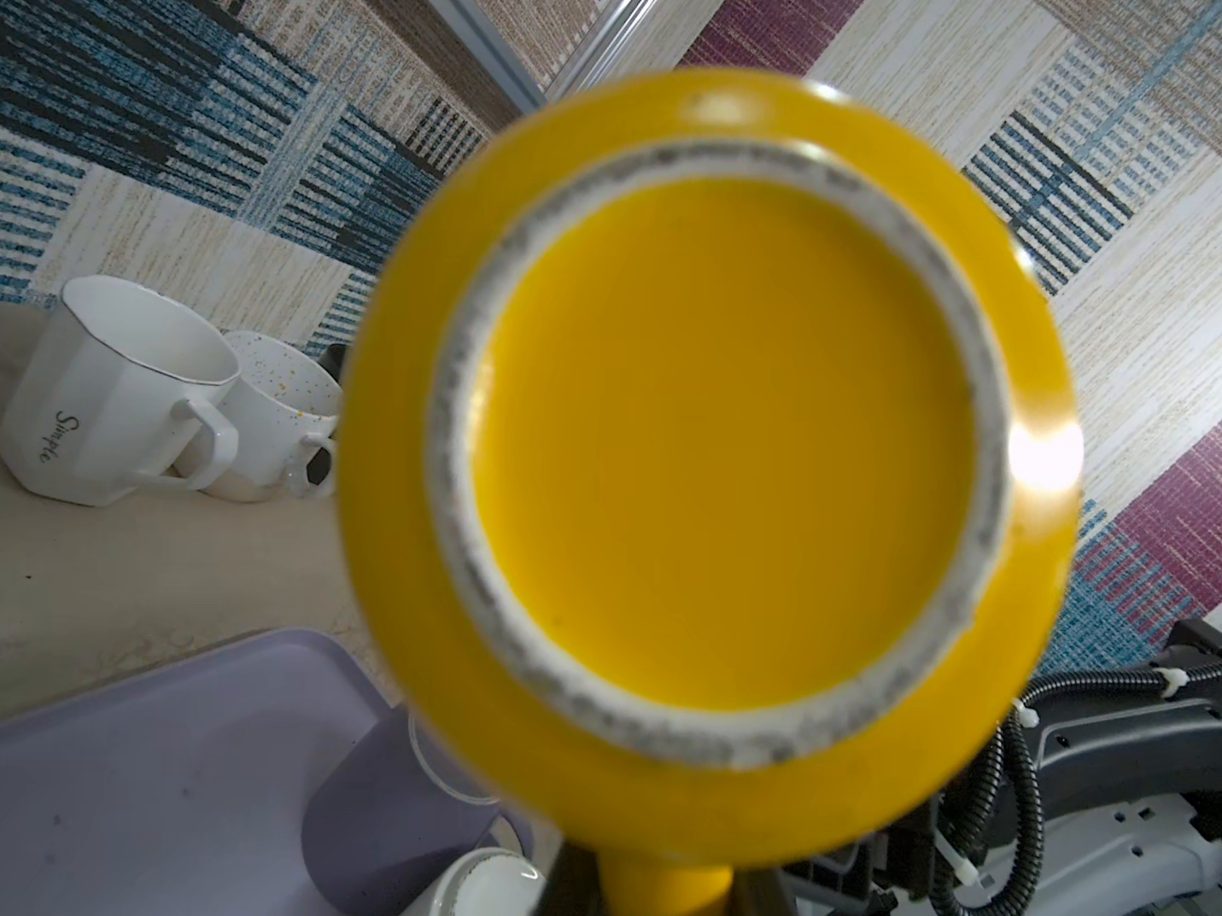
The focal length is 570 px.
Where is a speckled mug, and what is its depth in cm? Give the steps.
Location: (284, 417)
Edges: (267, 499), (287, 344)
Span in pixels = sqrt((287 - 267)^2 + (499 - 344)^2) = 156 px
Actual span ≈ 11.8 cm
Depth = focal length * actual span / span in pixels = 570 * 11.8 / 156 = 43.1 cm
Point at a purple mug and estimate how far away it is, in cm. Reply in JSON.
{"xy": [398, 811], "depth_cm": 28.9}
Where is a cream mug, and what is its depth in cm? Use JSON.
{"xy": [131, 374], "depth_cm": 30.9}
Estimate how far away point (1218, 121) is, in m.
0.572
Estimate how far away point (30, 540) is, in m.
0.316
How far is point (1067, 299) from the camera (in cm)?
61.3
